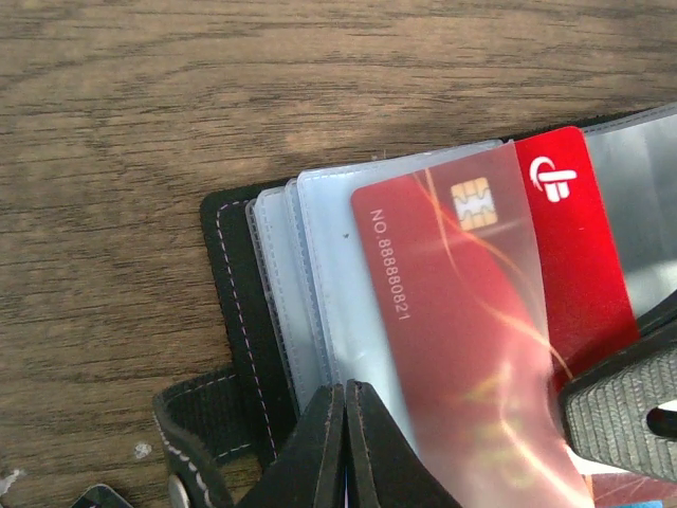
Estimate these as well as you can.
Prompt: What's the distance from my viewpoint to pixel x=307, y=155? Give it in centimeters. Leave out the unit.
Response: 10.9

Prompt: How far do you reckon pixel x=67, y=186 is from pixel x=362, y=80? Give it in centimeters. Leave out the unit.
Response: 7.9

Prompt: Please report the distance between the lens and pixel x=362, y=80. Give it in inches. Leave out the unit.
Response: 4.5

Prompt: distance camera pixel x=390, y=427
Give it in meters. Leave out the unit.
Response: 0.070

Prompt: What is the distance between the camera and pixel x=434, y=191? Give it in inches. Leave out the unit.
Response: 3.8

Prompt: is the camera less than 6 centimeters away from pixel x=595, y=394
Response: No

